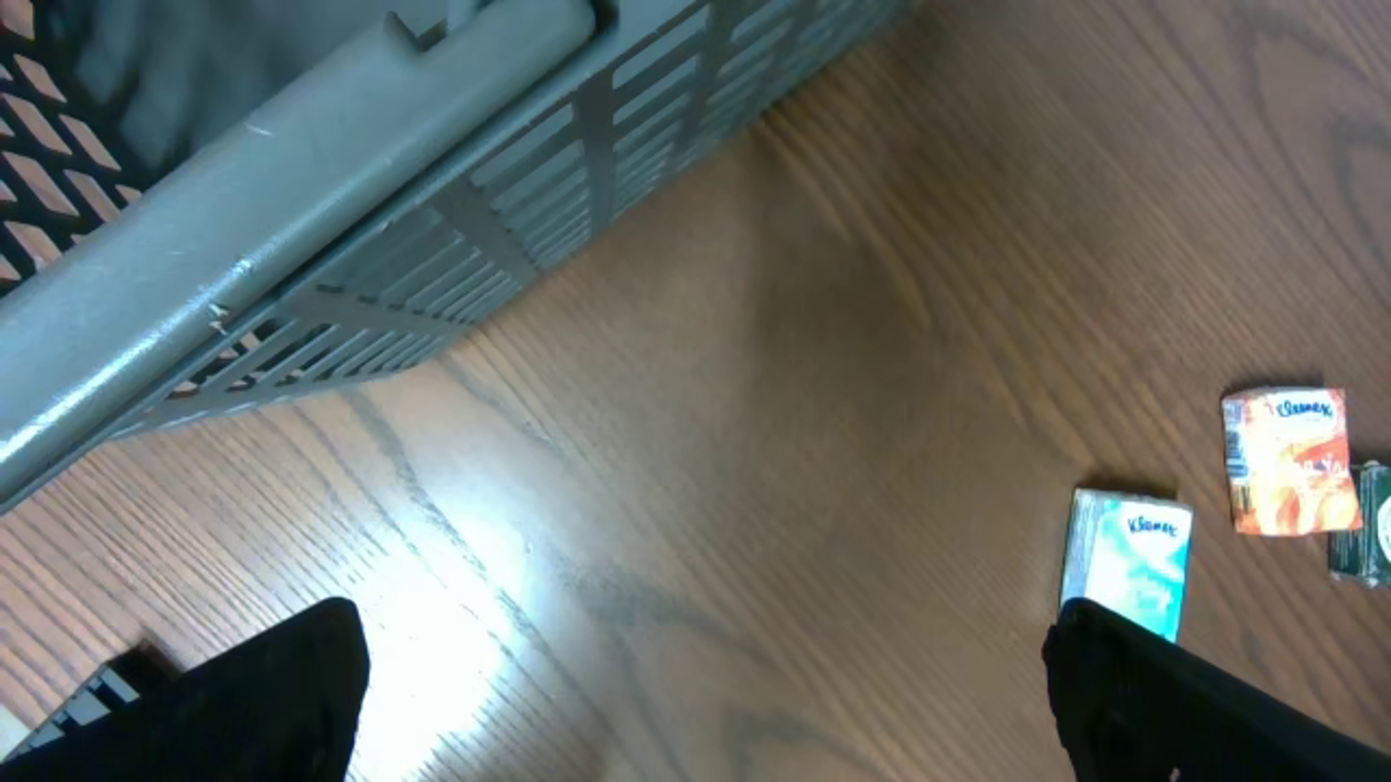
Prompt: What length does the orange packet at [1287, 422] have?
Response: I make the orange packet at [1287, 422] about 0.073 meters.

Prompt: How far away does the pale green packet at [1126, 531] sit from the point where this was shot?
Response: Roughly 0.344 meters.

